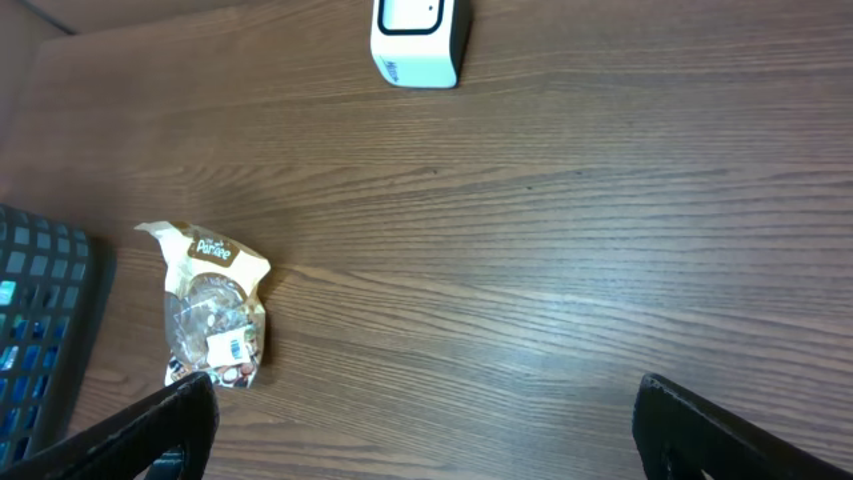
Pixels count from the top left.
Query: What's the left-right separation from the fingertips to the pale crinkly packet (mm)? Answer in JSON. Count right as positive.
Result: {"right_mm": -218}
Query: How far does the hand need to go straight ahead to be even with the pale crinkly packet (mm)? Answer in JSON.
Result: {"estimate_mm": 327}
